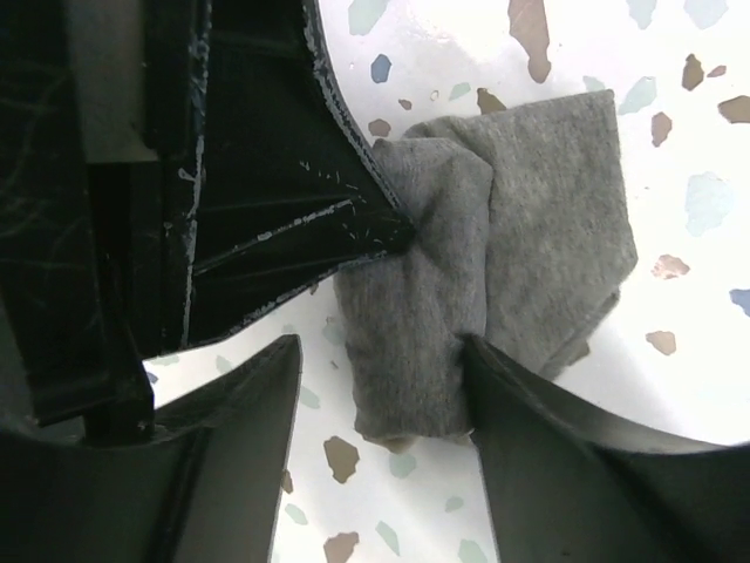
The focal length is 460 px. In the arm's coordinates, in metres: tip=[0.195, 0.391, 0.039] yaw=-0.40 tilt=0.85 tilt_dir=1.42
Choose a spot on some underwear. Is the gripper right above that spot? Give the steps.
Underwear: at (527, 235)
Spot straight below the gripper: (380, 344)
Error right in the image ≈ 0.046 m
Error up in the image ≈ 0.036 m
Image right, in the arm's axes = (cos(yaw), sin(yaw)) = (cos(-0.40), sin(-0.40)) = (0.921, -0.389)
Image up, in the arm's axes = (-sin(yaw), cos(yaw)) = (0.389, 0.921)
Move = error right × image right + error up × image up = 0.046 × (0.921, -0.389) + 0.036 × (0.389, 0.921) = (0.056, 0.015) m
Target = tip + move = (0.195, 0.391) + (0.056, 0.015) = (0.251, 0.406) m
Distance to move = √(0.056² + 0.015²) = 0.058 m
Lined up (within 0.02 m)? 0.058 ≥ 0.02, so no
